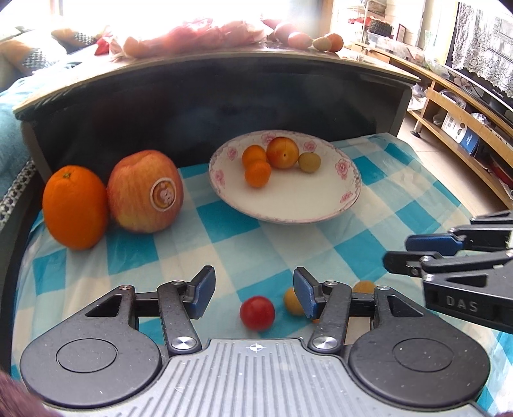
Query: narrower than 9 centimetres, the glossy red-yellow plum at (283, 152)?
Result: Yep.
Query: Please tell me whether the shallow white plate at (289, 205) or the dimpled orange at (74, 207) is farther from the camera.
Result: The shallow white plate.
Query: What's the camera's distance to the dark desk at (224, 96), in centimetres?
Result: 27.2 centimetres.
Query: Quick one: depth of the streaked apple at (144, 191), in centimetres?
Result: 18.8 centimetres.
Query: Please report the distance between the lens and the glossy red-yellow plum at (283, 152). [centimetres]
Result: 29.3 centimetres.
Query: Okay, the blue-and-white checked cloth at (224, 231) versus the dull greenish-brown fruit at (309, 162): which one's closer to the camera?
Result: The blue-and-white checked cloth.
